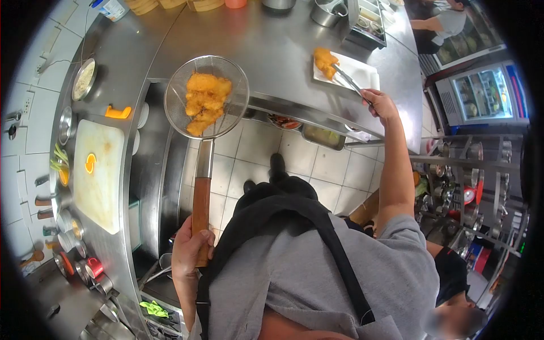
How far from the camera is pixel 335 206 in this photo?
139.0 cm

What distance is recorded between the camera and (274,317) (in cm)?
14.0

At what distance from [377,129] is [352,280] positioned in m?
0.50

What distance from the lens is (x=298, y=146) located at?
52.15 inches

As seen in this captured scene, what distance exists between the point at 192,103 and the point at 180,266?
401 mm

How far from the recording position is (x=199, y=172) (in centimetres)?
38.7

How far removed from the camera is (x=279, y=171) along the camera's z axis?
125.0 cm

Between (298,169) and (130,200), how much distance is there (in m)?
1.19

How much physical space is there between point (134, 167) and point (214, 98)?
28.00 inches

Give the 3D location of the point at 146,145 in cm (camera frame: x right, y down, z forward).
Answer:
(-65.9, -12.8, 77.1)

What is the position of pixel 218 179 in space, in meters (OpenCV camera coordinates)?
(-0.387, 0.079, 1.328)

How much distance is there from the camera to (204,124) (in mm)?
426

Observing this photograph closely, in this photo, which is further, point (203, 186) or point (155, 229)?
point (155, 229)

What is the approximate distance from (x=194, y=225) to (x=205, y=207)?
0.05 m

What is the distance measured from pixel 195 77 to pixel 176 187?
915mm

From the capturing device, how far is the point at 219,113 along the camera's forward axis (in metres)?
0.43

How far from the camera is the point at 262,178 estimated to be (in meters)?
1.34

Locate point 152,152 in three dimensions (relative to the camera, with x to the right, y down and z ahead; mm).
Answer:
(-627, -91, 785)

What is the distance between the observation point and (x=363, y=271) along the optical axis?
0.16 metres
